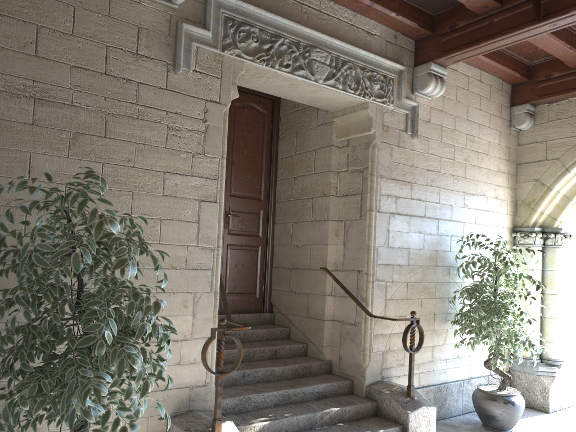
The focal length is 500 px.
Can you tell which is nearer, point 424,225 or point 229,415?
point 229,415

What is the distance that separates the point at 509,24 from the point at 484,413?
2.95 metres

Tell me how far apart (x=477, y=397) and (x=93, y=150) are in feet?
11.3

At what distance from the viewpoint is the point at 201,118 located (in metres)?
2.95

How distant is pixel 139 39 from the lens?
2.73 meters

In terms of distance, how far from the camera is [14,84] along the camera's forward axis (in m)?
2.37

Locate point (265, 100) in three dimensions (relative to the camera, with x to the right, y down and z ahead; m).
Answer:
(-0.21, -1.30, 4.66)

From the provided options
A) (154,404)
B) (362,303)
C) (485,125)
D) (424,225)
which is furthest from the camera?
(485,125)

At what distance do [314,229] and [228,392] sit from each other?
1547 mm

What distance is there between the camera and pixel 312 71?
3.42 metres

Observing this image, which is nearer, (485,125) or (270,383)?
(270,383)

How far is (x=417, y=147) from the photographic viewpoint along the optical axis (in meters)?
4.12

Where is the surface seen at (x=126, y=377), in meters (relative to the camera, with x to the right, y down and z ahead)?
(-0.64, 0.55, 1.98)

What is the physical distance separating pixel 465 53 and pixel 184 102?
7.28ft

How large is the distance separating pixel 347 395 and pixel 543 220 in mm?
2717

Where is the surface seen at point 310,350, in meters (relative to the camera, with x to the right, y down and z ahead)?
(0.19, 0.94, 4.19)

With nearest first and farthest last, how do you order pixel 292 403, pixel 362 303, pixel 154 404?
pixel 154 404 → pixel 292 403 → pixel 362 303

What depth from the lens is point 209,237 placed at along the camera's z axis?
298cm

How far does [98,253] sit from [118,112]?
1.02 meters

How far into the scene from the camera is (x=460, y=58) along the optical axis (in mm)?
3877

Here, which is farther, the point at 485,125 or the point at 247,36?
the point at 485,125

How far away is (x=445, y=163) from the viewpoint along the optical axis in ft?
14.2

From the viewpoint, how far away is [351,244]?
3958mm
